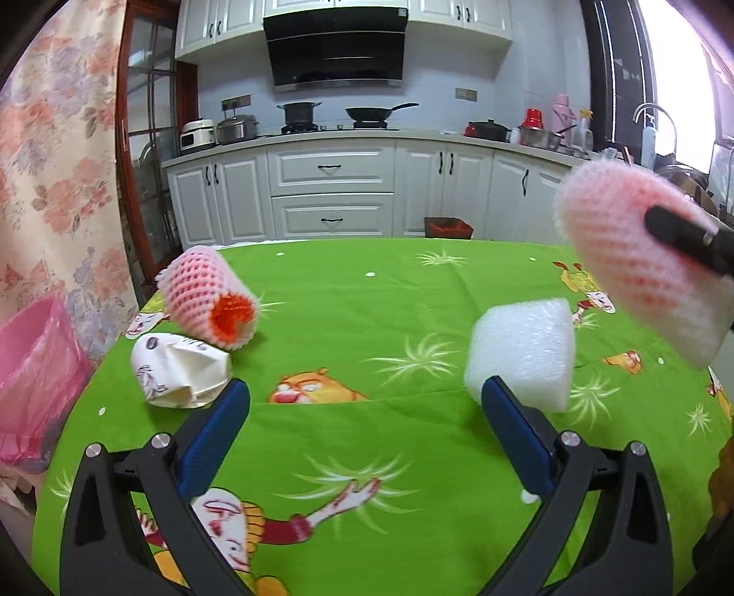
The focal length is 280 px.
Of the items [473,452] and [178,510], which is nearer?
[178,510]

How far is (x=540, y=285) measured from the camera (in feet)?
1.087

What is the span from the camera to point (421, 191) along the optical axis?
5.054ft

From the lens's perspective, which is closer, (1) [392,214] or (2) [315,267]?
(2) [315,267]

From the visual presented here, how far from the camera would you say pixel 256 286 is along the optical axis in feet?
1.086

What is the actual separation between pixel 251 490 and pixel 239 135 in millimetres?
1988

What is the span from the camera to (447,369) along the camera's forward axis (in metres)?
0.219

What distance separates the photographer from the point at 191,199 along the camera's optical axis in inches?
60.26

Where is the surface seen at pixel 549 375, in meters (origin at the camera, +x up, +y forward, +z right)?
(-0.041, 0.132, 0.104)

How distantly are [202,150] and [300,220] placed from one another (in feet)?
2.907

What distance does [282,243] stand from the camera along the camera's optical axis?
443mm

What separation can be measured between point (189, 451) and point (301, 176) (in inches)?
65.24

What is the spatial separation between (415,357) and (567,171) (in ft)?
3.411

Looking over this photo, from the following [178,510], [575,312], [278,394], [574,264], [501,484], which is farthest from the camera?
[574,264]

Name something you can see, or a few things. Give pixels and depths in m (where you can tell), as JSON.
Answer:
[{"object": "small red-lined bin", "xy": [447, 227], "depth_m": 1.535}, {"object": "floral curtain", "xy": [51, 184]}, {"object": "green cartoon tablecloth", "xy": [367, 321], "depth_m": 0.273}, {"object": "crumpled paper cup", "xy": [177, 376], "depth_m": 0.160}, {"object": "pink-lined trash bin", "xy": [32, 372]}, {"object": "white foam block", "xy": [523, 353], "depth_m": 0.145}]

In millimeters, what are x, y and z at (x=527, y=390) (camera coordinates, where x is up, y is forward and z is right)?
(-50, 137, 92)

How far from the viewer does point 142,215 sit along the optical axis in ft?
4.773

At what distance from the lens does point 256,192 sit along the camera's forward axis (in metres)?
1.536
